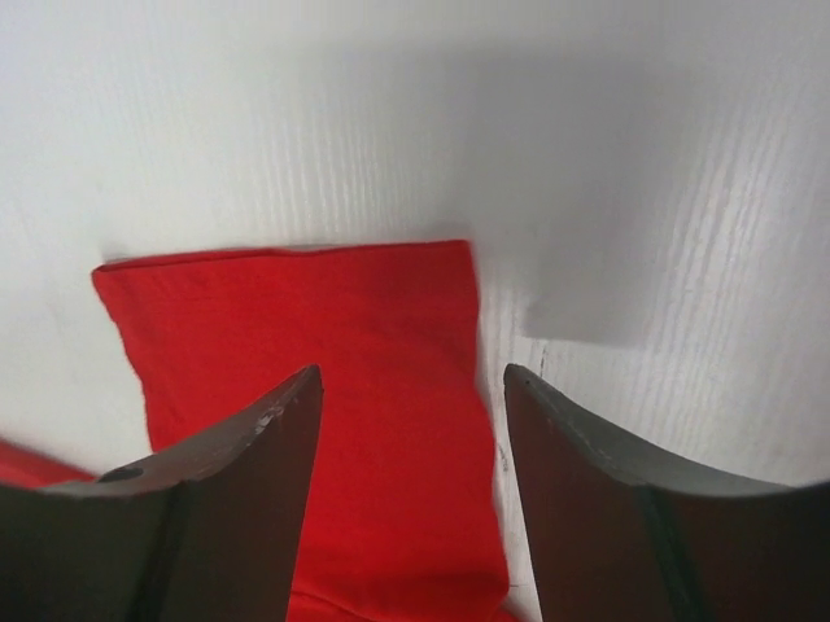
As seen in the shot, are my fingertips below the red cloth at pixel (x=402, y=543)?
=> no
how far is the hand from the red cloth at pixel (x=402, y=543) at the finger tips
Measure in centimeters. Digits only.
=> 10.7
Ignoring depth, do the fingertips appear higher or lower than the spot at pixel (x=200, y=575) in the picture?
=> higher
